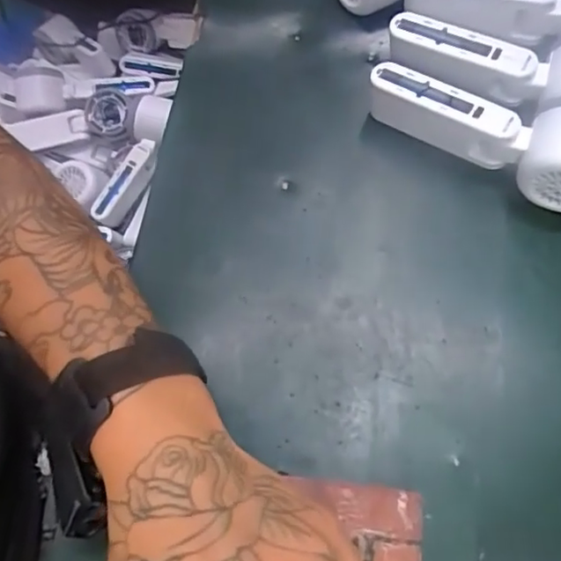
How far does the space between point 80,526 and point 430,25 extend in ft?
1.20

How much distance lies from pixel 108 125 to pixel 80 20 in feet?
0.68

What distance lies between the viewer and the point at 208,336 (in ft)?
1.19

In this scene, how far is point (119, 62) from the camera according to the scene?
723mm

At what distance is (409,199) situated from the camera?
38.1cm

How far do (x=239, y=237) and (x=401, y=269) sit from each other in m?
0.11

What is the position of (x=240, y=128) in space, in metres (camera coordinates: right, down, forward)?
(-0.028, -0.109, 0.406)

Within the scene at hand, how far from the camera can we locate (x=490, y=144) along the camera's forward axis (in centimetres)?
35.4

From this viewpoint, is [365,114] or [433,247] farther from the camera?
[365,114]

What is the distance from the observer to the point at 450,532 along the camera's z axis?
0.32 metres

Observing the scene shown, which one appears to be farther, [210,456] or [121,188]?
[121,188]

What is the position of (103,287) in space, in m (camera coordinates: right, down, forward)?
(-0.090, 0.003, 0.297)

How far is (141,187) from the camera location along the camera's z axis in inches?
26.97

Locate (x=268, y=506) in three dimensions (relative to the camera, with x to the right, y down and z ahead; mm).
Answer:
(-5, 92, 240)

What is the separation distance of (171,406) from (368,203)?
0.637 ft

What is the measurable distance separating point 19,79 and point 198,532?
2.125 ft

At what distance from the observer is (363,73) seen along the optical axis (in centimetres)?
41.2

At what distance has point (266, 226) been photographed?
38.3cm

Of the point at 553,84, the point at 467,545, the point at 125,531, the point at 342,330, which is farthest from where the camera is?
the point at 553,84

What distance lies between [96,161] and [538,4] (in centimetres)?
52.5

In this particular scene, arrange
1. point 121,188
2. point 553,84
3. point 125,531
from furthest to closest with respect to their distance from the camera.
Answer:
point 121,188, point 553,84, point 125,531

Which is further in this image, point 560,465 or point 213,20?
point 213,20

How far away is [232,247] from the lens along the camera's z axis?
37.9cm
